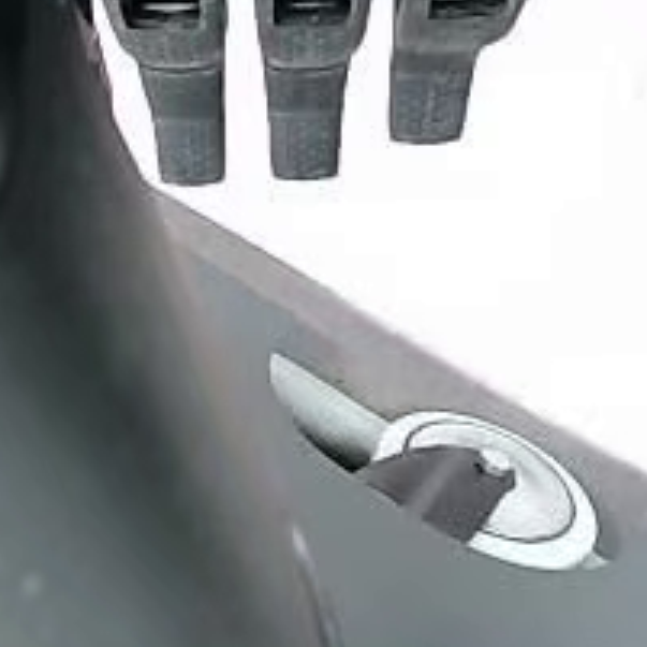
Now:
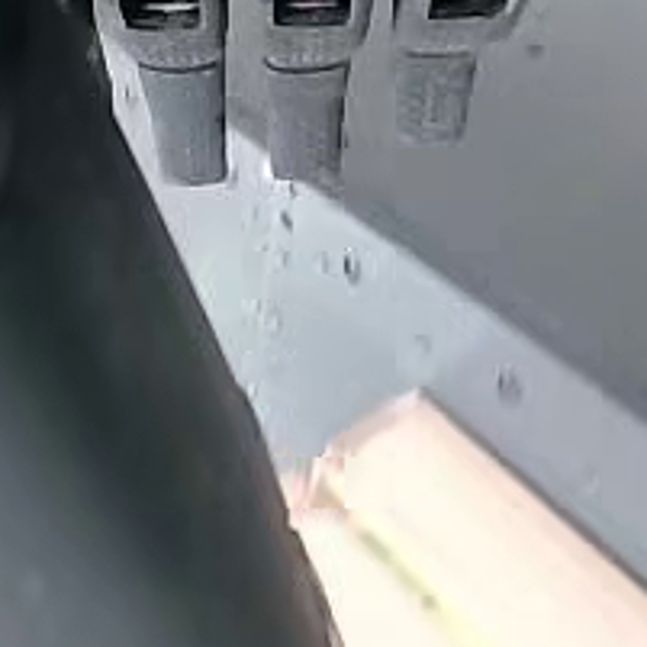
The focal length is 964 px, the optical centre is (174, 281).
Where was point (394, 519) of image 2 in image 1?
out of view
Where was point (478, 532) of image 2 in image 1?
out of view
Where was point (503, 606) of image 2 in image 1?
out of view
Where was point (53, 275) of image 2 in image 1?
on the gripper
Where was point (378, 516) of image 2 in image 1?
out of view
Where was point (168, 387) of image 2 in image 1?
on the gripper
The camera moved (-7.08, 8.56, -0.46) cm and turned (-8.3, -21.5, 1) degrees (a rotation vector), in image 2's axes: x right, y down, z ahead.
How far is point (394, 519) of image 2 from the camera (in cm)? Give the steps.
Same point in image 1: out of view, so can't triangulate
Depth ~ 40.4 cm
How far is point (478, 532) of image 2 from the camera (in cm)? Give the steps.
Same point in image 1: out of view, so can't triangulate
Depth ~ 39.7 cm
